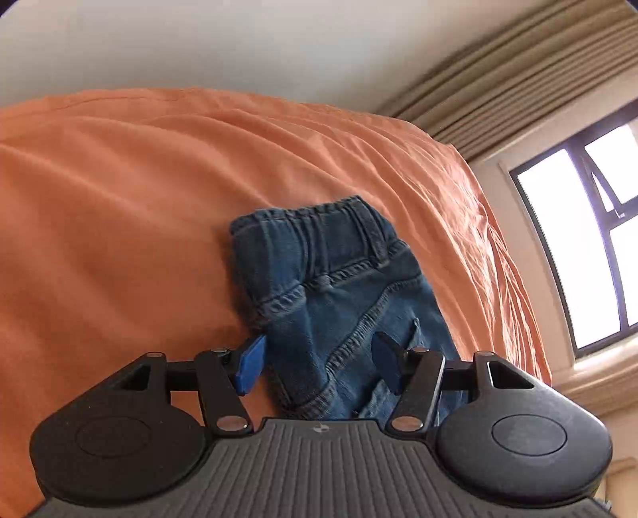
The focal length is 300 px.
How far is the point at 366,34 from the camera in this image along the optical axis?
792mm

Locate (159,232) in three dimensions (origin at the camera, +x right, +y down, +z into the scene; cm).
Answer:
(-8.3, -1.7, 13.6)

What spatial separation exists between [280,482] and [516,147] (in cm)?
179.1

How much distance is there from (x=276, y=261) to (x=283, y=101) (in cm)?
30.8

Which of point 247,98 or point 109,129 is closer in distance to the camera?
point 109,129

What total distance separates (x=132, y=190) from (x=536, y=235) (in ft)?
5.987

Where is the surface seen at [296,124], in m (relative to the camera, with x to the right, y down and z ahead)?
(-0.026, -0.154, 0.296)

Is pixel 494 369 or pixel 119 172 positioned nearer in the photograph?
pixel 494 369

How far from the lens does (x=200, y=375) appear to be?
0.266 ft

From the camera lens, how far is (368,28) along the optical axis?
0.759m

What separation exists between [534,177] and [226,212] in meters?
1.899

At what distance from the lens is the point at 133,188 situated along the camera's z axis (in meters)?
0.133

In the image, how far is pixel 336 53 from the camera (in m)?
0.858

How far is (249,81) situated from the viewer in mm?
806

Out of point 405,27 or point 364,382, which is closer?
point 364,382

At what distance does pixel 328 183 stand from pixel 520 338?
78.4cm

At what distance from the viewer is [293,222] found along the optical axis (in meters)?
0.191

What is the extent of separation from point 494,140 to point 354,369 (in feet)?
4.939

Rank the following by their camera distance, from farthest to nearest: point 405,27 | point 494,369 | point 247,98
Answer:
point 405,27 → point 247,98 → point 494,369

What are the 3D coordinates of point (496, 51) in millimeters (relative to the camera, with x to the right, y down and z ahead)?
(883, -1078, 993)

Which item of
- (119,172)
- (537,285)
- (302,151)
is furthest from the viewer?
(537,285)

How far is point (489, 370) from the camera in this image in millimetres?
79

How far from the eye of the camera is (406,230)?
1.177ft
